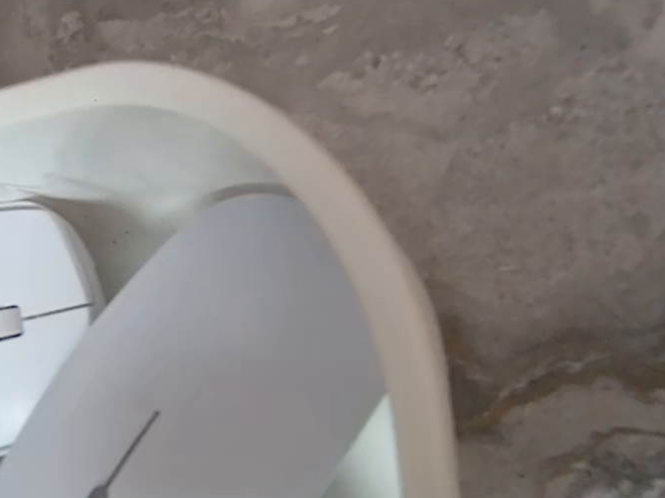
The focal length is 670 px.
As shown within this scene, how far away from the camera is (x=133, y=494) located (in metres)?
0.11

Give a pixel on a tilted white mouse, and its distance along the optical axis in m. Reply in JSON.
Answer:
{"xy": [175, 477], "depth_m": 0.111}

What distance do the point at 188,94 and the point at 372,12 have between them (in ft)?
0.24

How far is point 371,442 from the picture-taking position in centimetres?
14.9

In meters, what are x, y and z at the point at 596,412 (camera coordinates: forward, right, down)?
(0.135, 0.049, 0.030)

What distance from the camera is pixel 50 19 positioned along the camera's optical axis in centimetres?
18.5

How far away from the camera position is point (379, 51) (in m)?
0.15

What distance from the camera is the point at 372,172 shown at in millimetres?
151

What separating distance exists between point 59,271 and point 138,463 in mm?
53

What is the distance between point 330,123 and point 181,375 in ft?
0.22

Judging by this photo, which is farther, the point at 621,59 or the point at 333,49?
the point at 333,49

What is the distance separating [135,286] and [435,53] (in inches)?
3.05

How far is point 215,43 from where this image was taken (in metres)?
0.17

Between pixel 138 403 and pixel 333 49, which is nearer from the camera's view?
pixel 138 403

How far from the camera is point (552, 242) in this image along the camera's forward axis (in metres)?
0.14

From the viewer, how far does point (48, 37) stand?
0.19 metres

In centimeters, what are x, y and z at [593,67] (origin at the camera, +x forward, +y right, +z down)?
(13.6, 4.8, -3.2)
